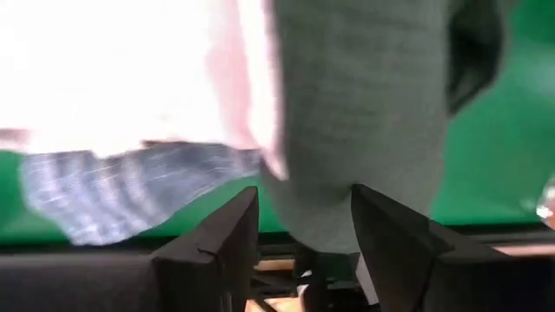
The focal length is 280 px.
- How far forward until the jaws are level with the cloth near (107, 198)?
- ~0.064 m
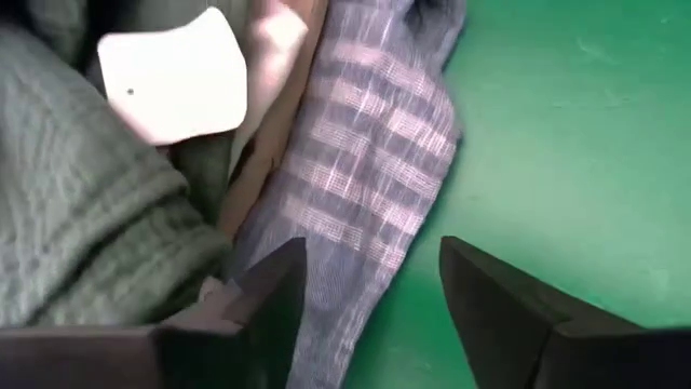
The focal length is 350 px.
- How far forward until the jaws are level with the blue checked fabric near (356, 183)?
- ~0.051 m
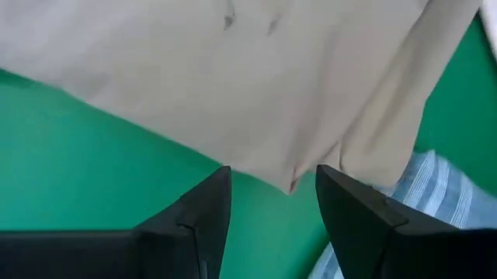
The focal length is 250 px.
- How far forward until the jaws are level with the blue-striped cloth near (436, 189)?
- ~0.056 m
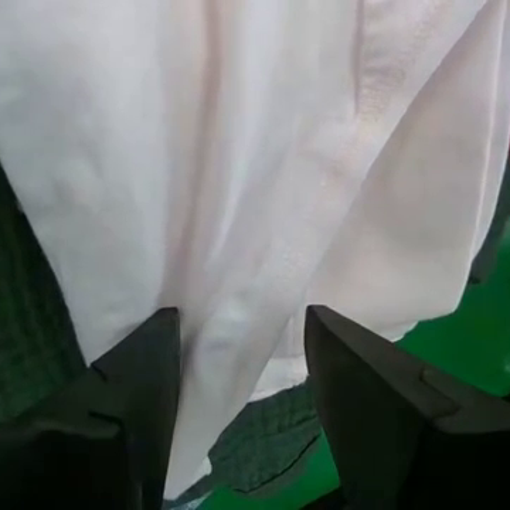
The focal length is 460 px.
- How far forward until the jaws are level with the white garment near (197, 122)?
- ~0.020 m
